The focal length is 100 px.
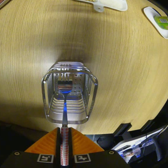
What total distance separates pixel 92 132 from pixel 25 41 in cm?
40.3

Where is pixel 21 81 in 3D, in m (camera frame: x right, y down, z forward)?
(-0.160, -0.010, 0.211)

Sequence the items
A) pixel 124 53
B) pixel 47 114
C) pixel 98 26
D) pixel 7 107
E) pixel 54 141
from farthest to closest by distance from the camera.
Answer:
pixel 7 107, pixel 124 53, pixel 98 26, pixel 47 114, pixel 54 141

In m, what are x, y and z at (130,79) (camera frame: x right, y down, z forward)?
(0.128, -0.015, 0.244)

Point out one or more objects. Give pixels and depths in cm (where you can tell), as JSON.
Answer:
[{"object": "wooden table", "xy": [21, 54], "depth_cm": 18.1}, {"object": "fork", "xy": [64, 110]}, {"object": "green packet", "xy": [163, 23]}, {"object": "white divided tray", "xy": [111, 2]}, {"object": "wire cutlery holder", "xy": [43, 83]}]

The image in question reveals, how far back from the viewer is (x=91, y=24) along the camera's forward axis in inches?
6.82

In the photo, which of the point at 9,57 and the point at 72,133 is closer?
the point at 72,133

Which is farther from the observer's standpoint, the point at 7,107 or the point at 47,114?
the point at 7,107

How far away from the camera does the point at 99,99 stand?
0.261m

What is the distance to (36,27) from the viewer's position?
159 mm

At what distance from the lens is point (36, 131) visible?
11.97 inches

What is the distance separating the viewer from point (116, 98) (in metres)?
0.267

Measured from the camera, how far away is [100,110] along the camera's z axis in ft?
0.920

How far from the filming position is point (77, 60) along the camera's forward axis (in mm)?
207

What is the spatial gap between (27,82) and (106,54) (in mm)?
207

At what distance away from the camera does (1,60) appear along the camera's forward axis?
0.176 metres

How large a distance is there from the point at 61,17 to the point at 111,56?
0.148 metres

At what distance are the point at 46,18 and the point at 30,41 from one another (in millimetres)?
72
